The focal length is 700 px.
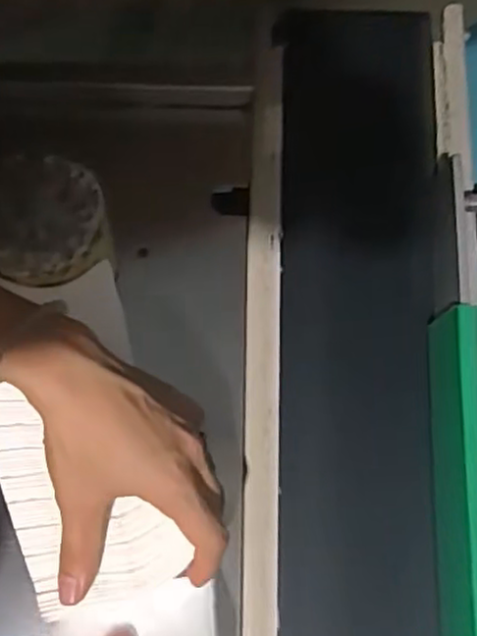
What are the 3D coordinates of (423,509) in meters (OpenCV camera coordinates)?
(0.144, 0.154, 0.568)

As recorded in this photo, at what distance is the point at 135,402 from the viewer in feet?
1.135

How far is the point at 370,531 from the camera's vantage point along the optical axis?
58.2 centimetres

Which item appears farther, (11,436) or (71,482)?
(11,436)

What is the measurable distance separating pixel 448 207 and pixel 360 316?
98 millimetres

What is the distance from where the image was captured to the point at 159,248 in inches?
27.92

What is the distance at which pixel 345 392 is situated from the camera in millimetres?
579

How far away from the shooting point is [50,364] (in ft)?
1.072

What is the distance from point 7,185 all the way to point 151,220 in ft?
0.883

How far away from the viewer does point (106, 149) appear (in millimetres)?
605

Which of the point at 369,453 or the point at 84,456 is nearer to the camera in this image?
the point at 84,456

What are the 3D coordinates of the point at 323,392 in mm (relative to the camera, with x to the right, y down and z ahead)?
(67, 63, 586)

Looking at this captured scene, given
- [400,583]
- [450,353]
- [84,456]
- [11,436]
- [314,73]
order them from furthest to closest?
[314,73] → [400,583] → [450,353] → [11,436] → [84,456]

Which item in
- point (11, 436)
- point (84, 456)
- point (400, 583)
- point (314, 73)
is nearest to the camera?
point (84, 456)

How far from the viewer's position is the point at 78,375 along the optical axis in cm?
33.1

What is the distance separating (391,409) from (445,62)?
0.908 feet

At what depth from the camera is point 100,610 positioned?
0.416 m

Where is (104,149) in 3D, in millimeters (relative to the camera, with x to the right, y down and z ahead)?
(-118, -144, 605)

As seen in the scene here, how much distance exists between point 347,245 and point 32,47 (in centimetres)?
28.0

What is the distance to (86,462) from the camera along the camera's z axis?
1.122ft

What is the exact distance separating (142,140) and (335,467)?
32.1 centimetres

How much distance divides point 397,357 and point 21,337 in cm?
32.4

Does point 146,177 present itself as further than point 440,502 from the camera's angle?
Yes
